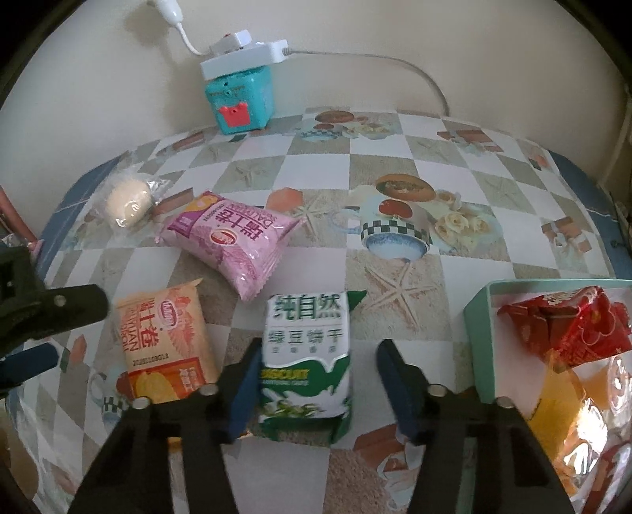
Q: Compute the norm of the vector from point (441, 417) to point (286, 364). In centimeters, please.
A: The 3D distance between point (441, 417) and point (286, 364) comes to 6.9 centimeters.
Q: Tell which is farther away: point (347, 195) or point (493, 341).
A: In this photo, of point (347, 195) and point (493, 341), the more distant one is point (347, 195).
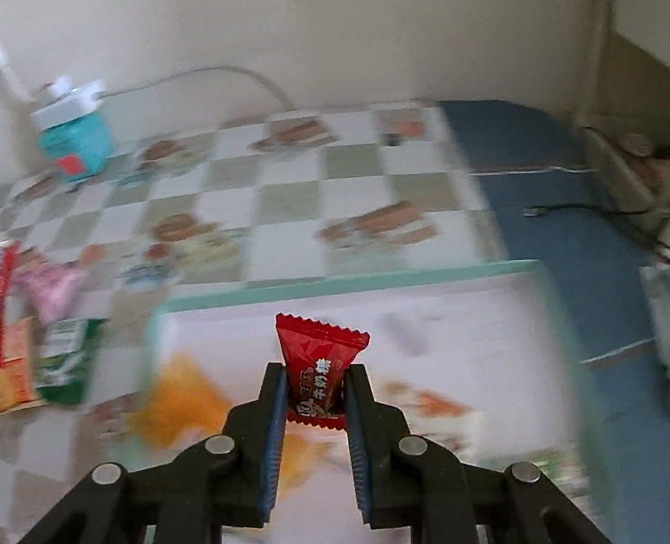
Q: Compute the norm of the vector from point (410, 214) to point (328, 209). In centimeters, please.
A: The 3D distance between point (410, 214) and point (328, 209) comes to 7.7 centimeters.
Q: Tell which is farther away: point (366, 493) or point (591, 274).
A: In this photo, of point (366, 493) and point (591, 274), the more distant one is point (591, 274).
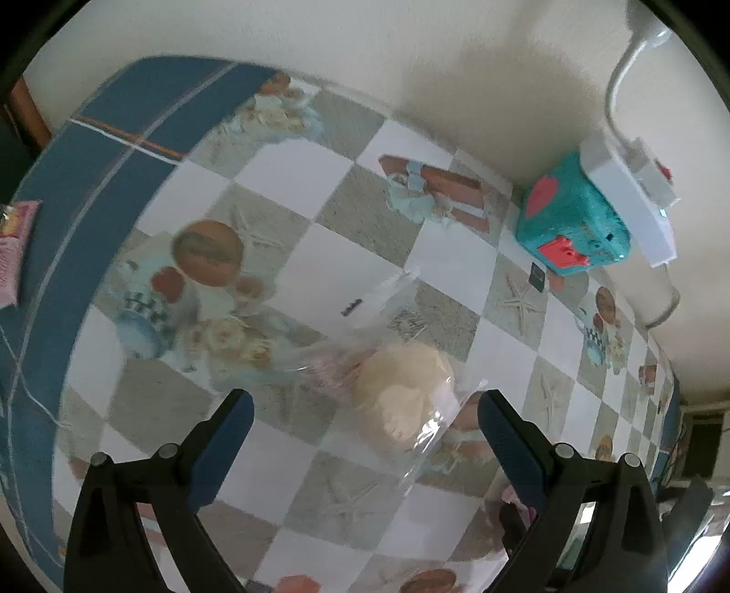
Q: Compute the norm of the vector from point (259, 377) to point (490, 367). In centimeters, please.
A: The 3D distance between point (259, 377) and point (490, 367) comes to 15.5 centimeters.
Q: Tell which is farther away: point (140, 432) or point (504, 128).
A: In this photo, of point (140, 432) and point (504, 128), the more distant one is point (504, 128).
